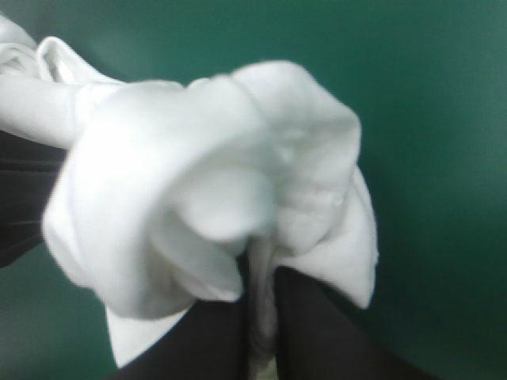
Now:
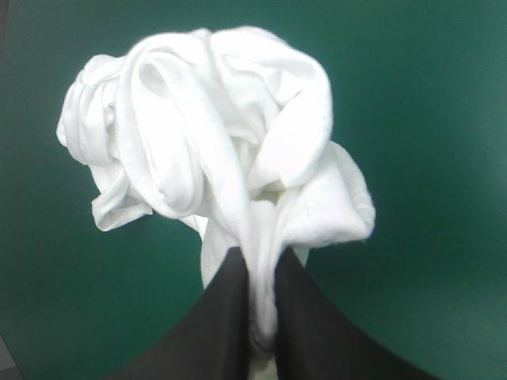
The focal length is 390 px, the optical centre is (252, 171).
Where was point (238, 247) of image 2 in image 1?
moved
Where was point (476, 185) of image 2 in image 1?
[432, 139]
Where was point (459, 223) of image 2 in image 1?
[409, 210]
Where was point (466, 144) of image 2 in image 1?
[408, 64]
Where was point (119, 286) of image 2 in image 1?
[45, 300]
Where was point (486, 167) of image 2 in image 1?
[447, 102]
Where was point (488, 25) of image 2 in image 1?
out of view
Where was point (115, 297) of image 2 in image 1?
[44, 312]
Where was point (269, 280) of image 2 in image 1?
moved
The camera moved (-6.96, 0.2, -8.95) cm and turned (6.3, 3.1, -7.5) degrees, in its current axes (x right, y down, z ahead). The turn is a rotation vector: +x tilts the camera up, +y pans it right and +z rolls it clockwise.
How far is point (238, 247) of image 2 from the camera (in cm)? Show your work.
Match in image 1: it moved, so can't triangulate
Depth ~ 11.8 cm
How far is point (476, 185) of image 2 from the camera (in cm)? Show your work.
Match in image 1: (432, 139)
Lens distortion: small
With the camera's turn undone = (432, 139) rotated by (-6.3, -3.1, 7.5) degrees = (407, 204)
Disparity in x = 407 - 476 = -69 px
Pixels from centre = 407 - 252 = 155 px
Depth = (focal length * move right - pixels from centre * move ahead) / disparity = (390 * (-6.96) - 155 * (-8.95)) / (-69) = (-2714.4 - (-1387.25)) / (-69) = -1327.15 / (-69) = 19.2 cm
